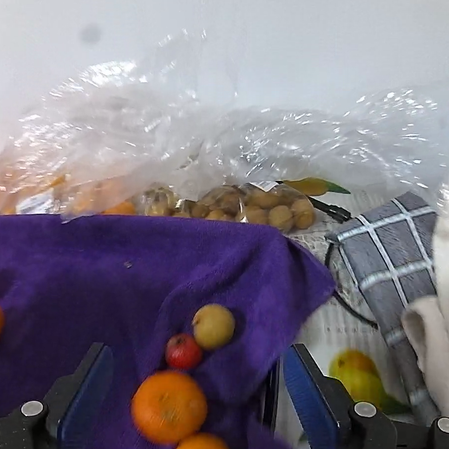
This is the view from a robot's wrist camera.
Is the claim 'the grey checked cloth at (391, 258) is not on the right side of the photo' correct?
No

Suppose the planner flips the frame vertically. Which side, left or right, holds the purple towel at (103, 258)?
Left

In a left-right mirrored copy of this photo, which side shows the purple towel at (103, 258), left or right?
Right

